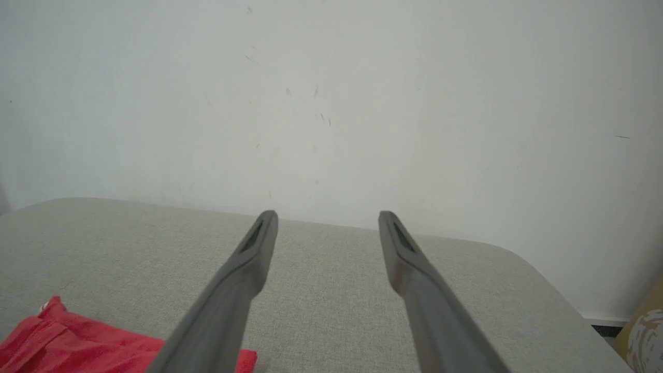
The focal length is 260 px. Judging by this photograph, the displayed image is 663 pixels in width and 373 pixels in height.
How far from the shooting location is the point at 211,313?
0.209 ft

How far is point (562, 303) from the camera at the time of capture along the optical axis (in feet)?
1.208

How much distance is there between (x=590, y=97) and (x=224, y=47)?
0.798m

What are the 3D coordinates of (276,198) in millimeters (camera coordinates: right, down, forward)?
(-153, -22, 695)

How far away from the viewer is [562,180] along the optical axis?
1.882 feet

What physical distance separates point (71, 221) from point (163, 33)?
1.509 ft

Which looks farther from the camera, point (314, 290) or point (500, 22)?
point (500, 22)

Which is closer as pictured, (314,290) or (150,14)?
(314,290)

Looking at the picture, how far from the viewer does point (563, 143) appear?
54.5cm

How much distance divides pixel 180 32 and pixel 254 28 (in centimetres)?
18.1

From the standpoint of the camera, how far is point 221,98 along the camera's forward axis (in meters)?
0.617

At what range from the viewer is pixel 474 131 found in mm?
565

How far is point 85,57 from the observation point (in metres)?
0.623

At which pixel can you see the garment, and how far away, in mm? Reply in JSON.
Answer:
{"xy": [77, 342], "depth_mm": 228}

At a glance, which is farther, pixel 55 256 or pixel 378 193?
pixel 378 193

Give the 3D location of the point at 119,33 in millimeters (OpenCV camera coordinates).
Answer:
(-517, -418, 591)

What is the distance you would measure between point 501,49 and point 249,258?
0.650 meters

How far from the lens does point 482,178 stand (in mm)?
600
